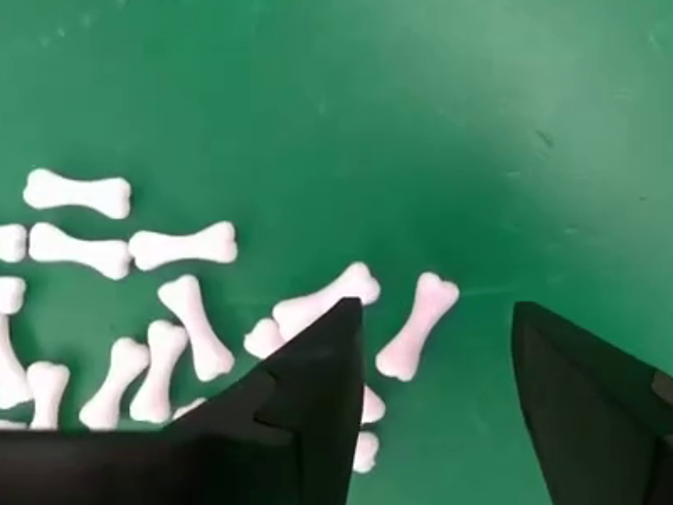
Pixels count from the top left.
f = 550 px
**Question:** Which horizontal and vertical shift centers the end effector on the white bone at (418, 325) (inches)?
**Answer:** left: 0.2 inches; down: 0.3 inches

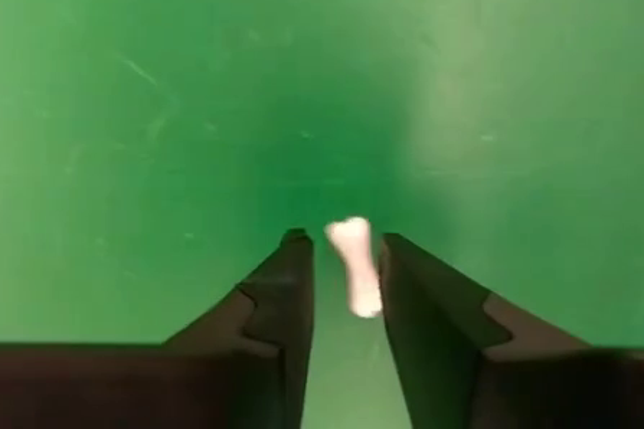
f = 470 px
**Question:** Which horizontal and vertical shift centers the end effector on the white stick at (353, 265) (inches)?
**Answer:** right: 0.1 inches; down: 0.7 inches

